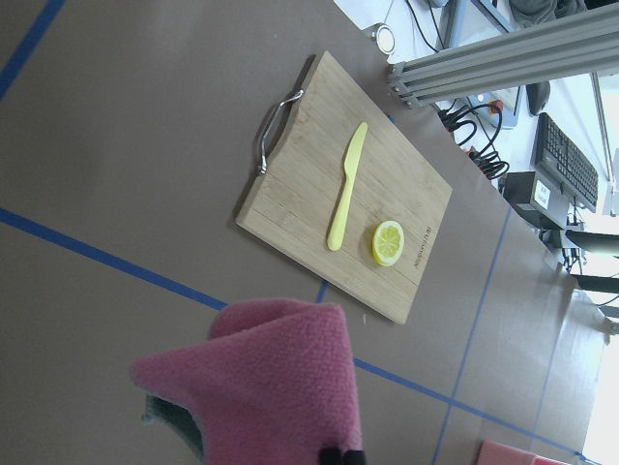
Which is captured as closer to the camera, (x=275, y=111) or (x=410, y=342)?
(x=275, y=111)

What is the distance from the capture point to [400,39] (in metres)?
0.779

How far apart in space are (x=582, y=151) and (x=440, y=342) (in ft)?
3.373

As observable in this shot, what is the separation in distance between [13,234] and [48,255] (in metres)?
0.031

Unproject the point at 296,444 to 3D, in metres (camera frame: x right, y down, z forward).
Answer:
(-0.005, 0.072, 0.155)

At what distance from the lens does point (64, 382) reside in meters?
0.392

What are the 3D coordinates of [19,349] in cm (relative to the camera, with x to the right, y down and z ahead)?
(-23.7, 9.3, 36.6)

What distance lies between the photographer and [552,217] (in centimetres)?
110.9

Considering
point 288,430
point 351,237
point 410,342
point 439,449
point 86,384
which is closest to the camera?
point 288,430

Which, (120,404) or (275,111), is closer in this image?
(120,404)

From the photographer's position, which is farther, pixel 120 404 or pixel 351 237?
pixel 351 237

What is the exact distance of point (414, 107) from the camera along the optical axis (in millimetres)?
664

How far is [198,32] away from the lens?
0.440m

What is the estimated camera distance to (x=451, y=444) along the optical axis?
878 millimetres

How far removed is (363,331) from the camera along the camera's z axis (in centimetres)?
66.4

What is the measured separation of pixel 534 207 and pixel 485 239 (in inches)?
11.67

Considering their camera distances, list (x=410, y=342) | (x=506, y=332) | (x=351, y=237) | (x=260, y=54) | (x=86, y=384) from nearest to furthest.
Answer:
(x=86, y=384) → (x=260, y=54) → (x=351, y=237) → (x=410, y=342) → (x=506, y=332)

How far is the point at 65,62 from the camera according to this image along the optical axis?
1.204 feet

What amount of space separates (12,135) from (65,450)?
0.274 metres

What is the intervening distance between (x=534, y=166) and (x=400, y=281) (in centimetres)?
70.8

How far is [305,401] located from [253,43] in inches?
16.56

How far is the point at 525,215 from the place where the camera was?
1.124 m

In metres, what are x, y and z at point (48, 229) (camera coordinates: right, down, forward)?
(-0.216, -0.005, 0.371)
